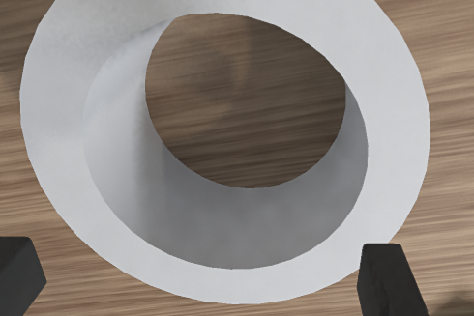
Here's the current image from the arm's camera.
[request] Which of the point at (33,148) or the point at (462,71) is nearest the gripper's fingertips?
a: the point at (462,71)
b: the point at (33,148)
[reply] b
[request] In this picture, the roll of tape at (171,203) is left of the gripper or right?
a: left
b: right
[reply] a
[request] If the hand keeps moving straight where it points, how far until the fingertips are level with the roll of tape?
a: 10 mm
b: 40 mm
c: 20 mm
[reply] b
